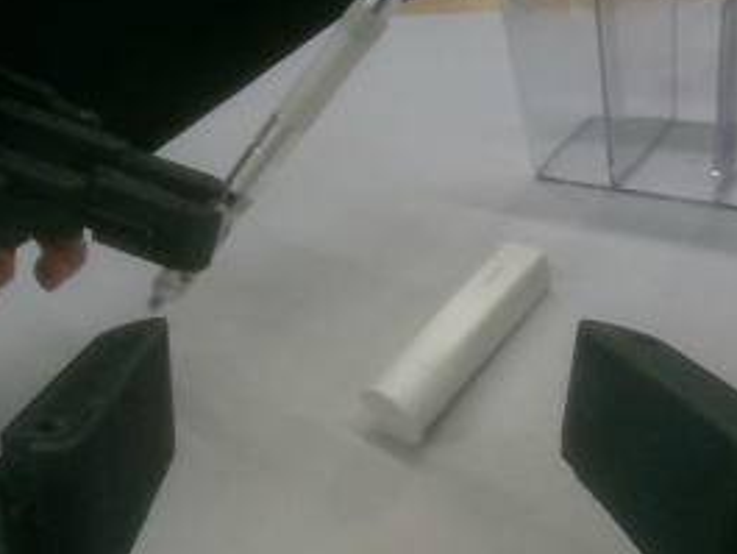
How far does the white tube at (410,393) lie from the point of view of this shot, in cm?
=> roughly 20.2 cm
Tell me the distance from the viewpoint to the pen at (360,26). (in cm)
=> roughly 16.1 cm
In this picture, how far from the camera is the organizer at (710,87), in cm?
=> roughly 20.9 cm
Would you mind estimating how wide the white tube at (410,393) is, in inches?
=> roughly 0.9 in
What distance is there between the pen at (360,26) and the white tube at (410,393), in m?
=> roughly 0.113 m
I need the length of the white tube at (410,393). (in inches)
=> roughly 3.6 in
